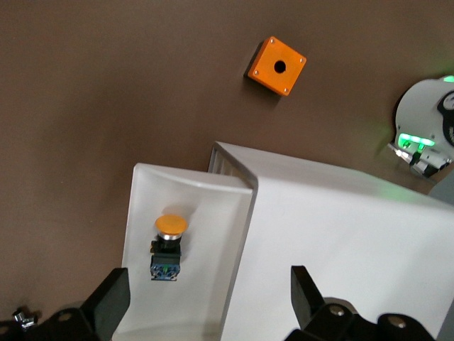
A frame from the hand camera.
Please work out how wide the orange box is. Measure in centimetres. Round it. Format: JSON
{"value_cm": 8}
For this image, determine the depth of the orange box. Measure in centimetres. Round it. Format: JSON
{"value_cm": 49}
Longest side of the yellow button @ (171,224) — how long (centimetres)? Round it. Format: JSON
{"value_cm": 4}
